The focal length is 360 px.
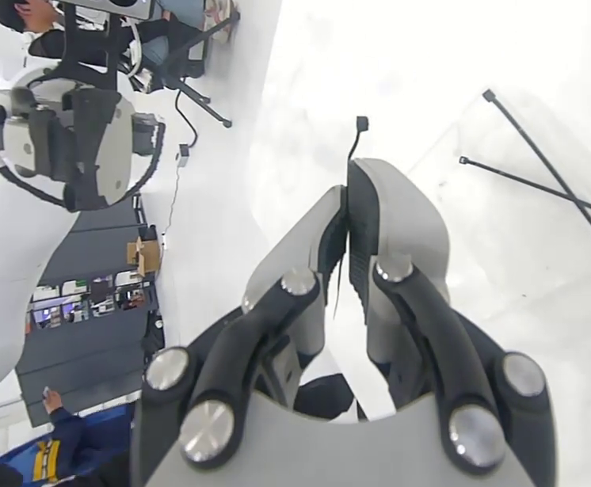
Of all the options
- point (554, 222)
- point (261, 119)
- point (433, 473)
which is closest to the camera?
point (433, 473)

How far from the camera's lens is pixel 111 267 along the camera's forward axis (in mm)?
4416

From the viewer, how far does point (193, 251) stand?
11.268ft

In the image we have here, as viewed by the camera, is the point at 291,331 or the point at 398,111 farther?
the point at 398,111

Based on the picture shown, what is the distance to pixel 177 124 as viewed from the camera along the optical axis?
3.411 metres

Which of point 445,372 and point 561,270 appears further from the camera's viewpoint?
point 561,270

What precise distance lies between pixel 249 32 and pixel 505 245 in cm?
217.8

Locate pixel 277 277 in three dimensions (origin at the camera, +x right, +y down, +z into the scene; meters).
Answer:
(-0.004, 0.008, 0.095)

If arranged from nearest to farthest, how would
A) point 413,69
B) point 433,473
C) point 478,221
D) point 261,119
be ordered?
point 433,473 → point 478,221 → point 413,69 → point 261,119

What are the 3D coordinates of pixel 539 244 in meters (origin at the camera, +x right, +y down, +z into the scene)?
(0.132, 0.000, 0.176)

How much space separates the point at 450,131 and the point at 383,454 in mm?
202

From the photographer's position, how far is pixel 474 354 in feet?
0.229

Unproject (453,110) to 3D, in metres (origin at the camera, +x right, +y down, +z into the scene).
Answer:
(0.103, -0.087, 0.206)

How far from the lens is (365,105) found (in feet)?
0.912

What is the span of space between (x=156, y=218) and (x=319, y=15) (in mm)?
4614

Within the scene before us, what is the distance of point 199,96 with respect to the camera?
2.482 m

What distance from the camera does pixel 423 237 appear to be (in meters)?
0.091

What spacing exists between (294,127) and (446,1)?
212 mm

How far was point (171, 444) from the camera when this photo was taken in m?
0.071

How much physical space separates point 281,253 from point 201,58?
2898 millimetres

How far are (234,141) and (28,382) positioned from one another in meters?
3.867

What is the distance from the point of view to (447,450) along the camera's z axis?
0.198 ft

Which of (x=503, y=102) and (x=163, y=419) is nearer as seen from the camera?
(x=163, y=419)
